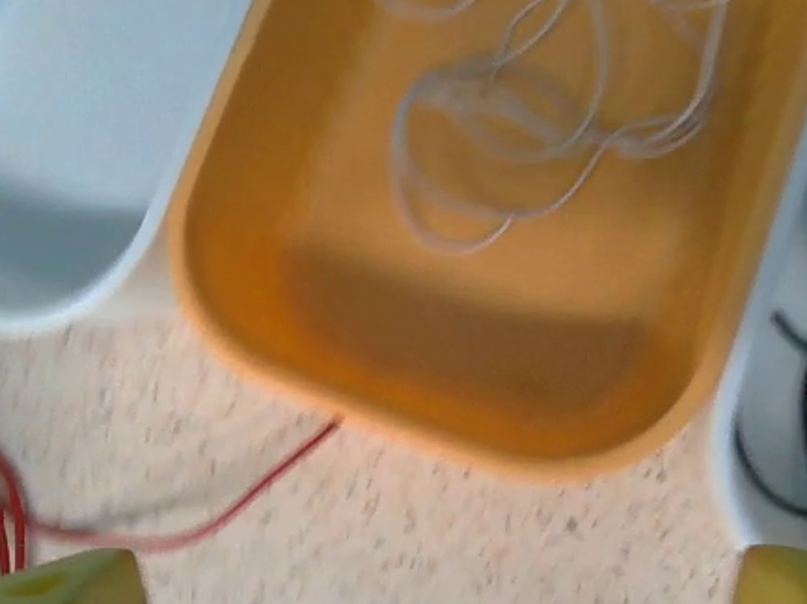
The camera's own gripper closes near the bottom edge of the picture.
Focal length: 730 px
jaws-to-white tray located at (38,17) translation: 17 centimeters to the left, 5 centimeters up, 26 centimeters forward
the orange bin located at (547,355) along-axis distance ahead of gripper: 16 centimeters
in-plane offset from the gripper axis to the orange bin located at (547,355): 4 centimeters to the right, 5 centimeters down
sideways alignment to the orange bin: 4 centimeters to the right
